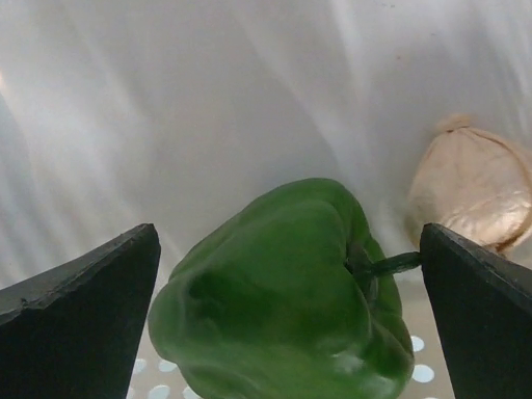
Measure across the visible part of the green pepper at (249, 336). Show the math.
Physical span ≈ 6.6 cm
Edge pixels: (181, 370), (368, 279)
Apparent span = √((368 - 181)² + (370 - 279)²) = 208 px
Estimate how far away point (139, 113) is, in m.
0.175
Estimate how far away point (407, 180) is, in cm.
18.1
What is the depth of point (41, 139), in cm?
18.1
